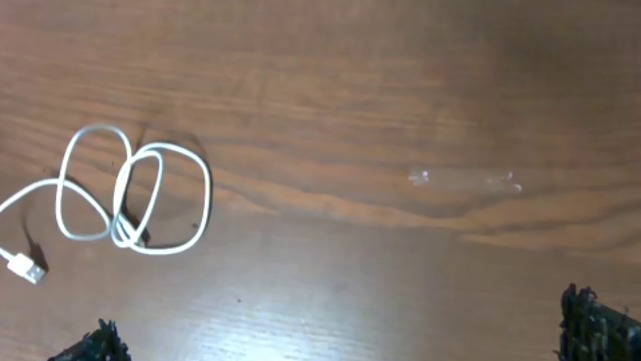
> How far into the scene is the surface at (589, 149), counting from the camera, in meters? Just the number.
0.317
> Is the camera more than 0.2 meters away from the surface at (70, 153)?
Yes
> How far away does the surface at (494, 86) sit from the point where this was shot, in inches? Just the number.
13.1
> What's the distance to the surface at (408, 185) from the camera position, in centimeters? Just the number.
33.4
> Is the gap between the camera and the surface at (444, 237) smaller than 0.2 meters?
No
